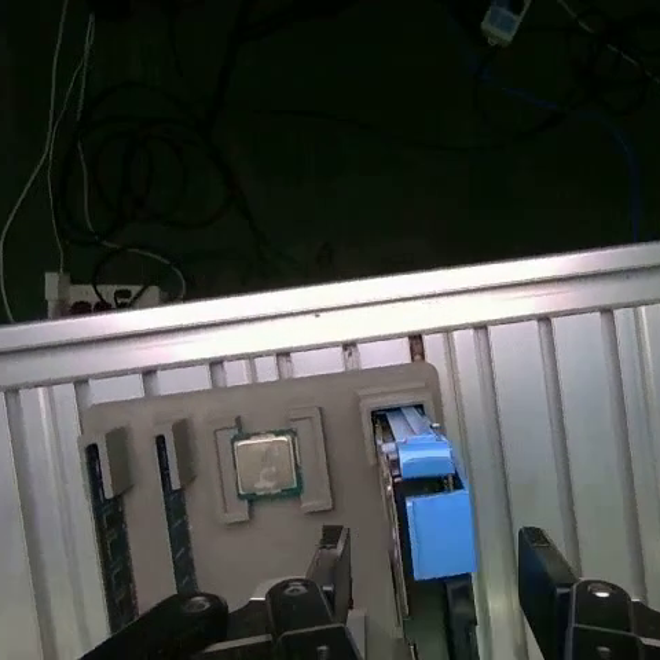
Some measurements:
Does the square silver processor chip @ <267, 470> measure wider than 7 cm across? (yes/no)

no

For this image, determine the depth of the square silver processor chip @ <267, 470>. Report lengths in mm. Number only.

305

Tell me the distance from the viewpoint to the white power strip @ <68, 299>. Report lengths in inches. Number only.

44

